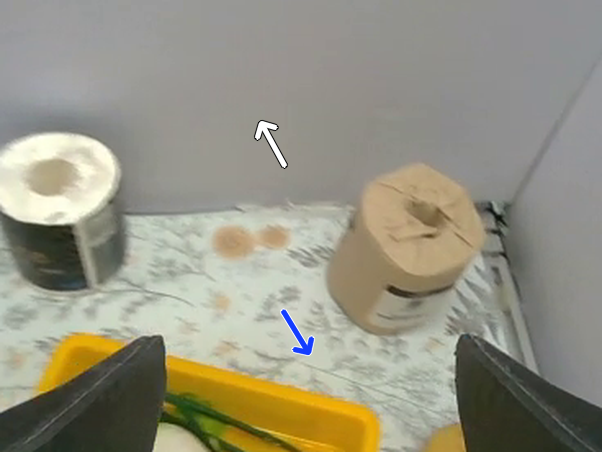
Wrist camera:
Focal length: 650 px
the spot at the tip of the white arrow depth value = 582 mm.
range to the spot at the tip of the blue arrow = 562 mm.
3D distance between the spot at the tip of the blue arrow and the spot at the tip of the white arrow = 208 mm.
